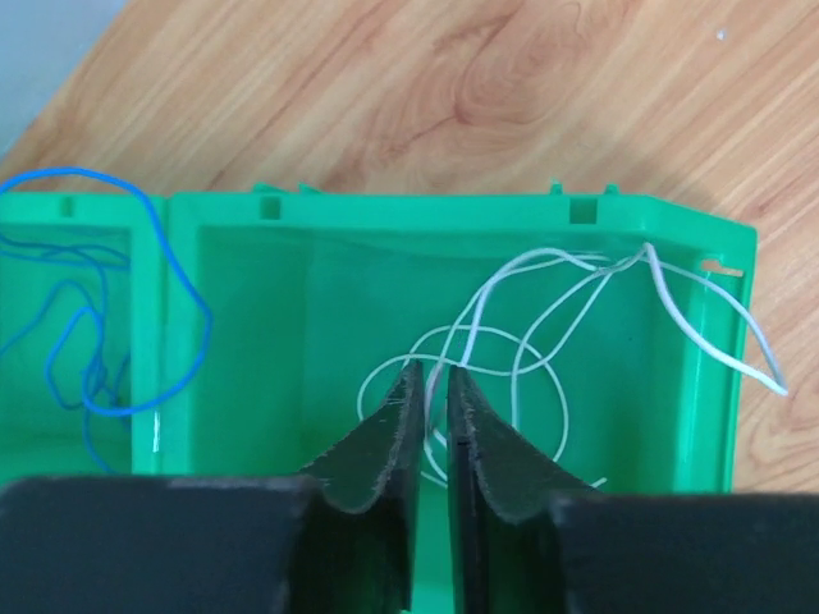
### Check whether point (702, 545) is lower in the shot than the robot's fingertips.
Yes

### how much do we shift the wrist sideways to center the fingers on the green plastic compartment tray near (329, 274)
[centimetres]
Left 4.7cm

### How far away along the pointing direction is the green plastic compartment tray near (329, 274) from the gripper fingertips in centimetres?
8.3cm

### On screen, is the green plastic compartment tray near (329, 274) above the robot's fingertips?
Yes

